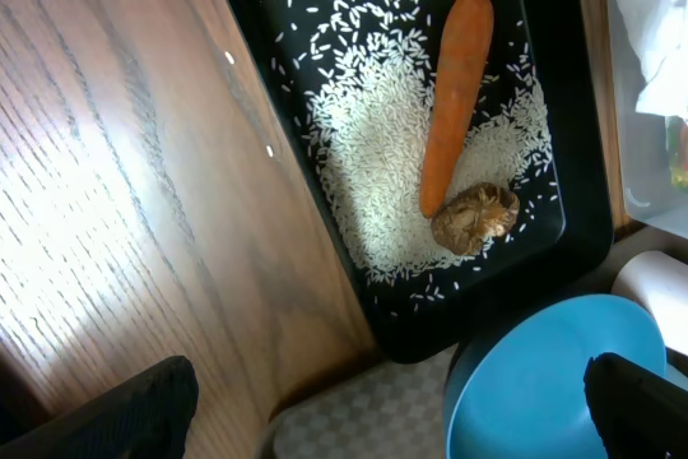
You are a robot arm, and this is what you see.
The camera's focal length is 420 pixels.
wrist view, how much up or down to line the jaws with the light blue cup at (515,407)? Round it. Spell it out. Down twenty-three centimetres.
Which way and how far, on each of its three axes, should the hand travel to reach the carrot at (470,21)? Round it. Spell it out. Right four centimetres; up eight centimetres; forward nineteen centimetres.
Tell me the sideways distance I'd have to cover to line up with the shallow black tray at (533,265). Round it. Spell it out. Right eleven centimetres.
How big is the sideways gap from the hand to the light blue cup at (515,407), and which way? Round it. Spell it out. Right eleven centimetres.
